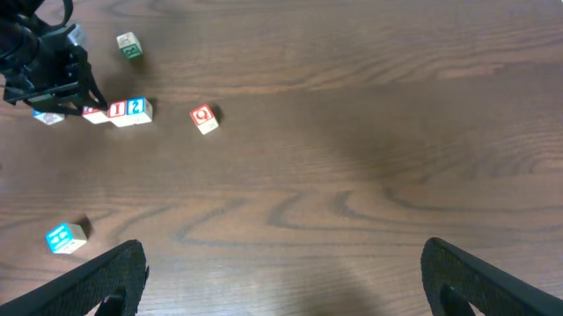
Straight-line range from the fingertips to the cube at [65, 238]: 42.0 cm.
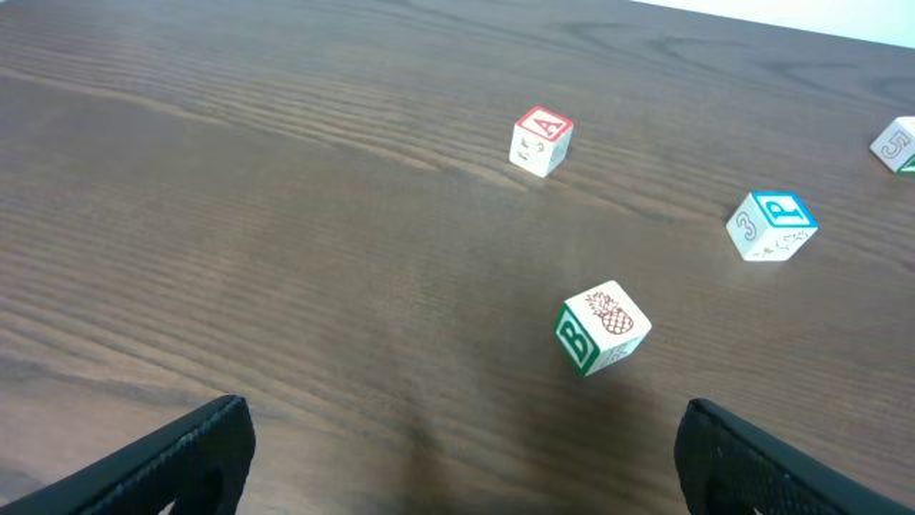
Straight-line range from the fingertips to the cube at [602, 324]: 13.3 cm.
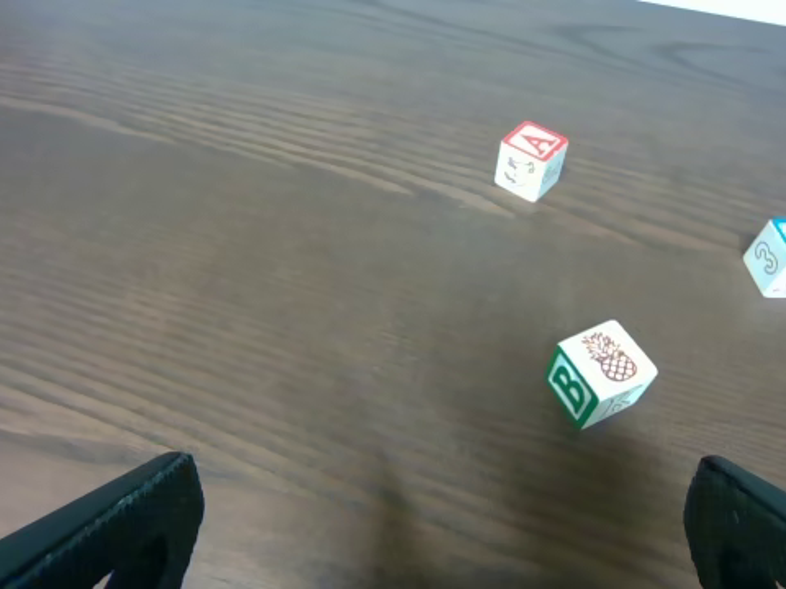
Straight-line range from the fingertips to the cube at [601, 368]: 13.4 cm.
